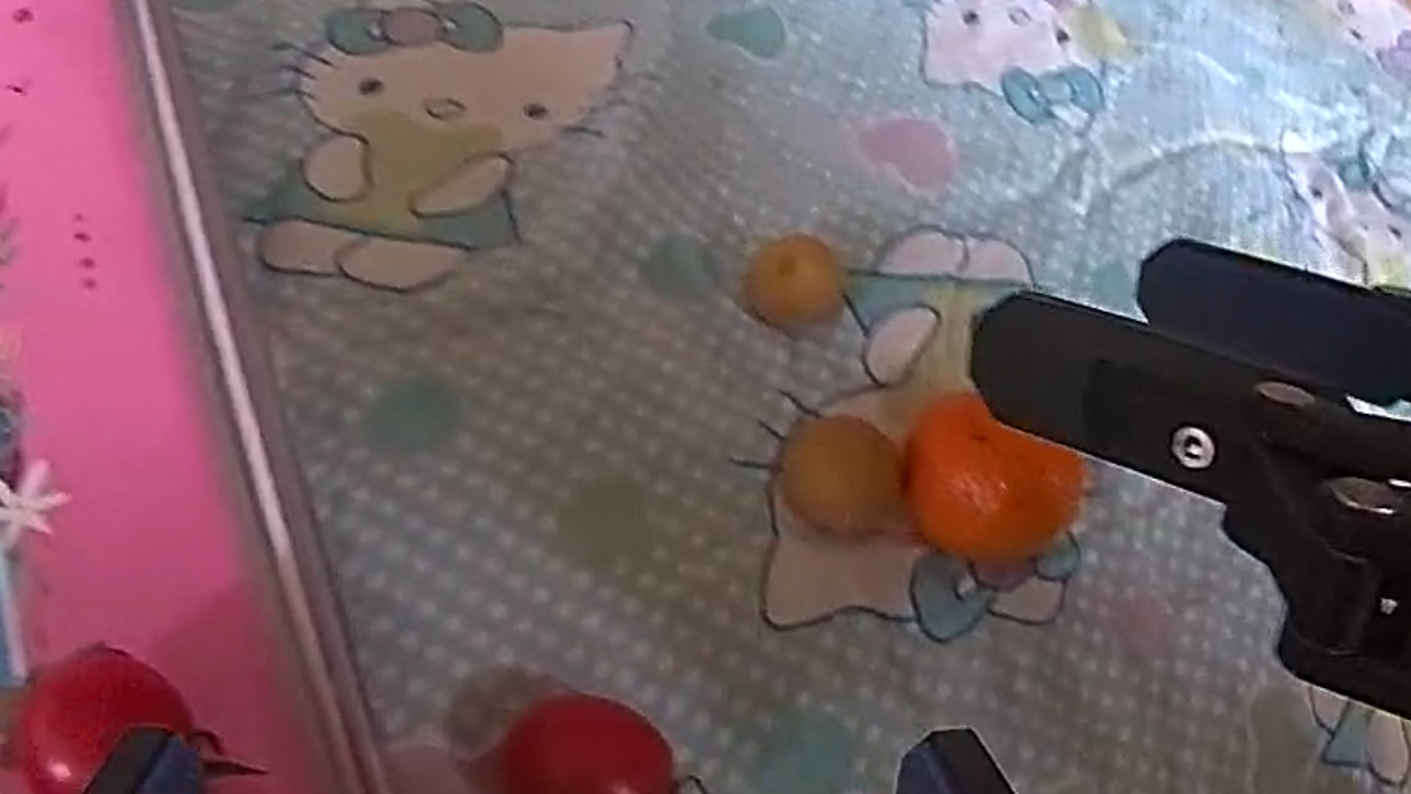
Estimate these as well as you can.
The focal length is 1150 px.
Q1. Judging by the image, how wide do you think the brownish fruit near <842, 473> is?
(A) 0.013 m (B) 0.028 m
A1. (B)

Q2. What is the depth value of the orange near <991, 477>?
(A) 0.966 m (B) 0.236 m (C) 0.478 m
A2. (B)

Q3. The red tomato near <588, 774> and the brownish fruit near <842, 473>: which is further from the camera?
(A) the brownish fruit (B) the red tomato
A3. (A)

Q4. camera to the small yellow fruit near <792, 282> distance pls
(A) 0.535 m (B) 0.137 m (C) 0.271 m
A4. (C)

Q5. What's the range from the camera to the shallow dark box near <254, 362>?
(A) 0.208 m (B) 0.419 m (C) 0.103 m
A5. (A)

